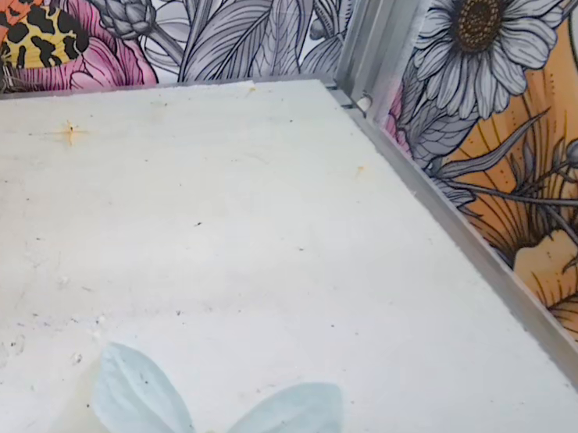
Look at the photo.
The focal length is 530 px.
Judging by eye, the spot at pixel (166, 145) is 14.0 inches from the camera.
The camera is separated from the spot at pixel (108, 177) by 12.7 inches.
Of the spot at pixel (227, 271) and the spot at pixel (143, 426), the one in front from the camera's view is the spot at pixel (143, 426).
From where the picture was taken, the spot at pixel (280, 141) is about 15.2 inches away.
In the real scene, the spot at pixel (108, 177) and the spot at pixel (227, 271) are separated by 4.0 inches, point to point.
The segment joining the spot at pixel (280, 141) and the spot at pixel (143, 426) has a length of 8.9 inches.
Between the spot at pixel (101, 317) and the spot at pixel (73, 88), the one closer to the camera is the spot at pixel (101, 317).
